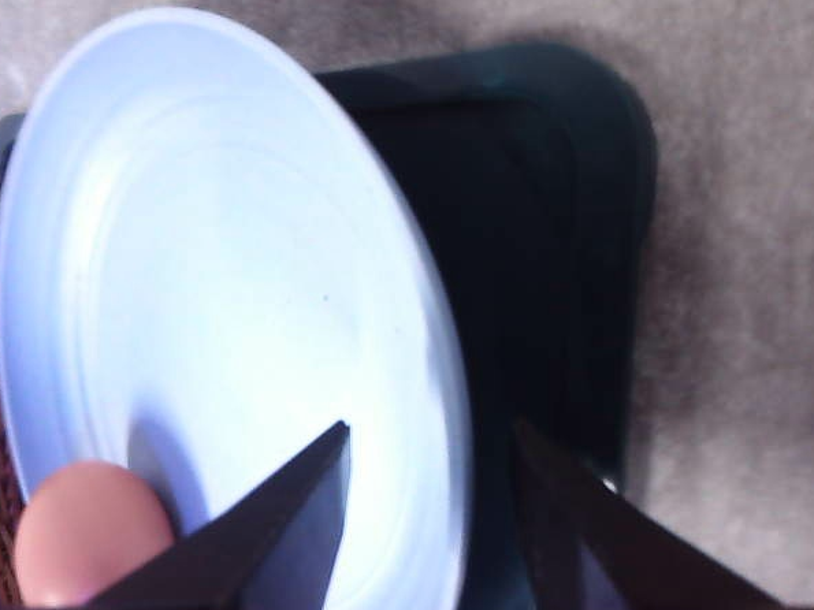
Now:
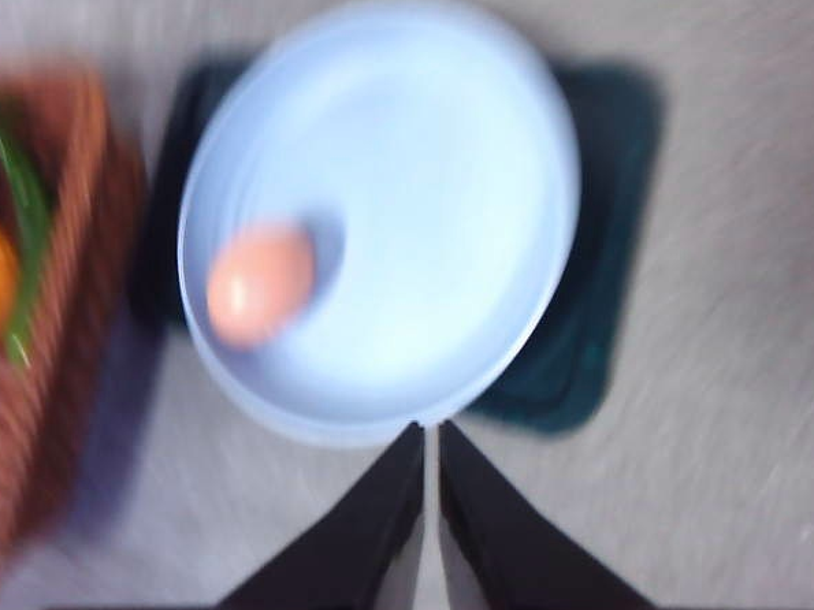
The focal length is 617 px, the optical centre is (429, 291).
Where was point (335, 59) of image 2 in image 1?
[97, 137]
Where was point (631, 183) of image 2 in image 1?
[583, 316]
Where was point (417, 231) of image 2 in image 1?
[275, 398]
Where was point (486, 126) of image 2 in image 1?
[319, 223]
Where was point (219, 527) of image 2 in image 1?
out of view
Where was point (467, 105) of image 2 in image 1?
[285, 188]
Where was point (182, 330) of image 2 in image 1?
hidden
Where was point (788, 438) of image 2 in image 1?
out of view
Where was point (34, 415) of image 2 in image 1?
out of view
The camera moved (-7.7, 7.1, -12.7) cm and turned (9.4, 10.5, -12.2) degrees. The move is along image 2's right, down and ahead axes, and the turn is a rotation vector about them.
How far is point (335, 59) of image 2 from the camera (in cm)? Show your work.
Same point in image 1: (97, 137)
Lens distortion: small
With the camera's turn undone = (97, 137) rotated by (-9.4, -10.5, 12.2) degrees = (-14, 145)
Shift in x = -14 - 335 = -349 px
Pixels from centre = -14 - 429 = -443 px
Depth = (focal length * move right - pixels from centre * move ahead) / shift = (617 * (-7.7) - (-443) * (-12.7)) / (-349) = (-4750.9 - 5626.1) / (-349) = -10377 / (-349) = 29.7 cm
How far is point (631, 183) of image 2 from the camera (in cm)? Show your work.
Same point in image 1: (583, 316)
Lens distortion: small
With the camera's turn undone = (583, 316) rotated by (-9.4, -10.5, 12.2) degrees = (450, 437)
Shift in y = 437 - 183 = 254 px
Pixels from centre = 437 - 291 = 146 px
Depth = (focal length * move down - pixels from centre * move ahead) / shift = (617 * 7.1 - 146 * (-12.7)) / 254 = (4380.7 - (-1854.2)) / 254 = 6234.9 / 254 = 24.5 cm
